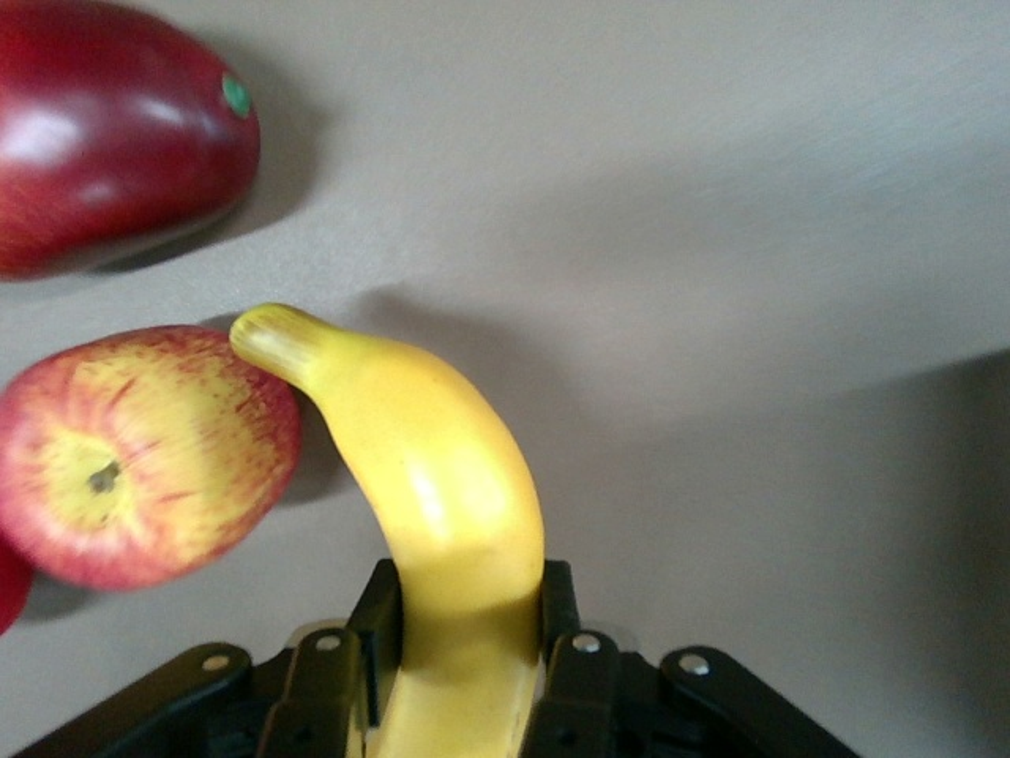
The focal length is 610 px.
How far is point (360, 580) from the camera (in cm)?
22.6
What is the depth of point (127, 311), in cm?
20.8
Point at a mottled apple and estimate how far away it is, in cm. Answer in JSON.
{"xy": [142, 455], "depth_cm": 14.8}
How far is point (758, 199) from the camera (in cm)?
19.2
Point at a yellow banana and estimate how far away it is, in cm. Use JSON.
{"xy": [434, 506], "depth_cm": 13.7}
